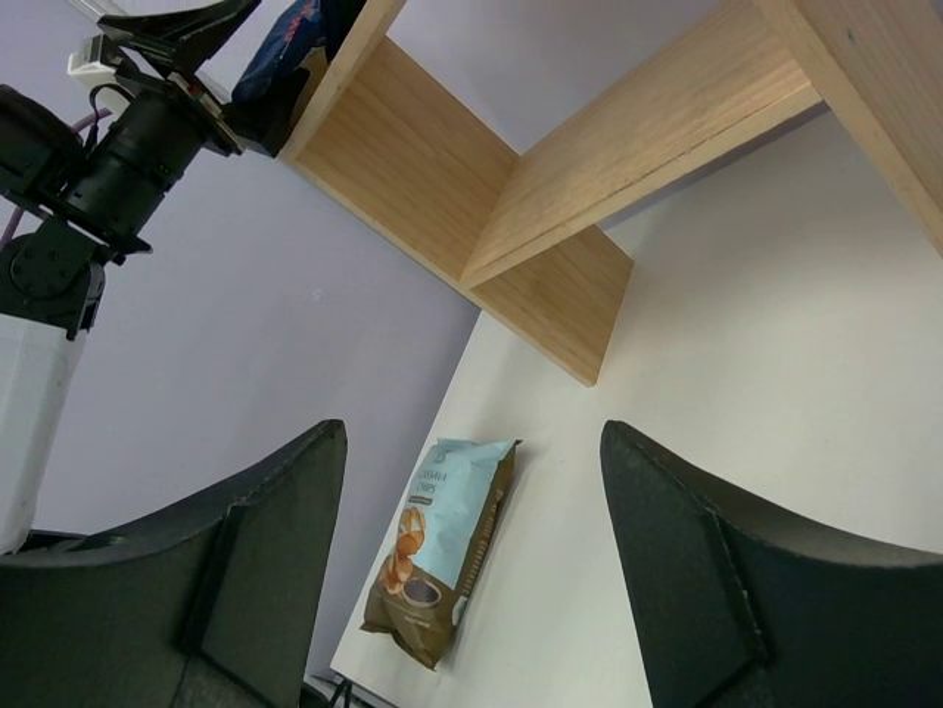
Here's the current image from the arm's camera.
width (the bag located at 420,590): 11 cm
longest extent of the bag located at 420,590: 24 cm
